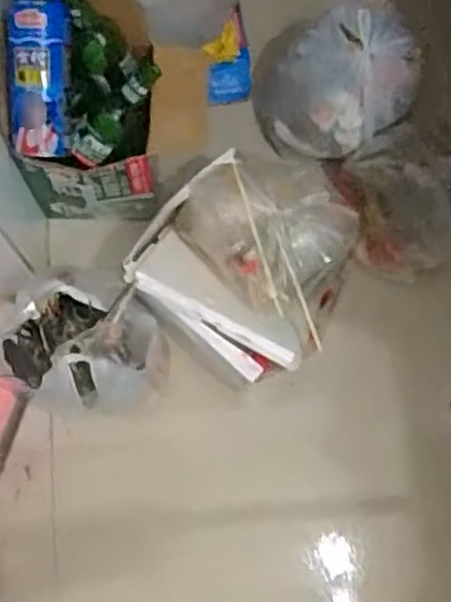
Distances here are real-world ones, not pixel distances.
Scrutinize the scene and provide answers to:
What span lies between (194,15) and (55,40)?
221 millimetres

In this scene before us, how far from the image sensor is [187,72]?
1.14 meters

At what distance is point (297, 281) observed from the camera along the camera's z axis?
1.01 m

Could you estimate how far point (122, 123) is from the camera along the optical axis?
102.2 cm

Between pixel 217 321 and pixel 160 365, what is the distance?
125 mm

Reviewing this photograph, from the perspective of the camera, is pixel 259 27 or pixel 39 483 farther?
pixel 259 27

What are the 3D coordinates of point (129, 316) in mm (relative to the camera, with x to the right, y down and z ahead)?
(-137, 22, 1039)

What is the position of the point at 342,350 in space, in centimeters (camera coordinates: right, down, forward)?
(19.4, 8.3, 122.8)

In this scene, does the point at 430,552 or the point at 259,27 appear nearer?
the point at 430,552

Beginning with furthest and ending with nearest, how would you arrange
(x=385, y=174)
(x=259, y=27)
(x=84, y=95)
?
(x=259, y=27) > (x=385, y=174) > (x=84, y=95)

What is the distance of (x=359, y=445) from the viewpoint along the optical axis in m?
1.21

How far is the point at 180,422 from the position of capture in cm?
119.9

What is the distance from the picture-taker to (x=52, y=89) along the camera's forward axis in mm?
974

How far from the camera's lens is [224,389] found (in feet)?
3.94

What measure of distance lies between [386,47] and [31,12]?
55.4 cm

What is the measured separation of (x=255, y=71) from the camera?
4.580ft

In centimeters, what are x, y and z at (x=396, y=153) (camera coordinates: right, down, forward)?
(25.1, -21.6, 110.2)

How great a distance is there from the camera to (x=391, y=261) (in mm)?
1214

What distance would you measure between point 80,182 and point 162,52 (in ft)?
0.75

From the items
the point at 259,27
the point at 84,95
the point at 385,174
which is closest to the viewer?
the point at 84,95

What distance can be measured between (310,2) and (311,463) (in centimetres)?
83.4

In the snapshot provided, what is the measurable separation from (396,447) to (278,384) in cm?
21.6
